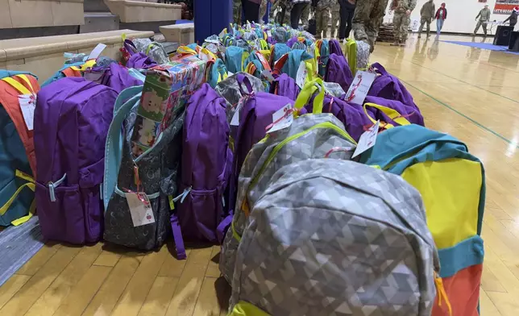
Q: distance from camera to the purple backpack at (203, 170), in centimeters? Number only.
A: 151.8
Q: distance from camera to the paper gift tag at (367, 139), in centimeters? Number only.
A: 127.5
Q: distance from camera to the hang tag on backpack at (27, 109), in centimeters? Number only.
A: 156.4
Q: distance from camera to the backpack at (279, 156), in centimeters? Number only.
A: 124.1
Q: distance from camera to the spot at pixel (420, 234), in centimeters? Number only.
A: 102.7
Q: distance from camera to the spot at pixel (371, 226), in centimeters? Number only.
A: 102.0
